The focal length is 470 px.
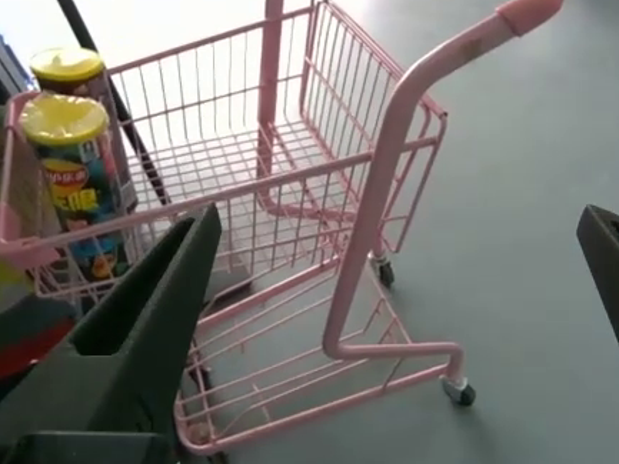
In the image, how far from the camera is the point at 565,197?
1.503m

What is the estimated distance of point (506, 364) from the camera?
1.151m

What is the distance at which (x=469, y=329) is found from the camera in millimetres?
1225

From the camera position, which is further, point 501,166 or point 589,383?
point 501,166

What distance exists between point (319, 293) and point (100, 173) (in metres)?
0.871

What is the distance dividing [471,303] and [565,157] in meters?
0.764

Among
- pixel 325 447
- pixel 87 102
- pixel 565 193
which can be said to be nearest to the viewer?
pixel 87 102

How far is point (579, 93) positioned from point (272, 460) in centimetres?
184.9

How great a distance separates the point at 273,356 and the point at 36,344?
0.619 meters

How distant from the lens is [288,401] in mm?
1112

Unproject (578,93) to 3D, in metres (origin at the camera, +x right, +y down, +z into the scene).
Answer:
(1.142, -0.592, 1.886)

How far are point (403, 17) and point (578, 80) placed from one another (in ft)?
3.551

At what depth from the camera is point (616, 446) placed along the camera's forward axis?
993 mm

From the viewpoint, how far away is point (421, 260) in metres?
1.382

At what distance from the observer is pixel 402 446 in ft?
3.441

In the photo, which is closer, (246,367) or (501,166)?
(246,367)

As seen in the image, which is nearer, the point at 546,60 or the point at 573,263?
the point at 573,263

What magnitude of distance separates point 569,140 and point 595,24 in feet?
3.600

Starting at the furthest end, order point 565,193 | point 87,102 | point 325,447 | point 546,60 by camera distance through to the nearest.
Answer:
point 546,60 → point 565,193 → point 325,447 → point 87,102

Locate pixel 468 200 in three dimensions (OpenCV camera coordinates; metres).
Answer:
(0.529, -0.104, 1.519)

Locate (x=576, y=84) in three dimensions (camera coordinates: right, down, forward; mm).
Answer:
(1167, -646, 1939)

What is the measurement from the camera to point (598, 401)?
1063 mm

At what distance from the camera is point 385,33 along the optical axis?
2.516 meters
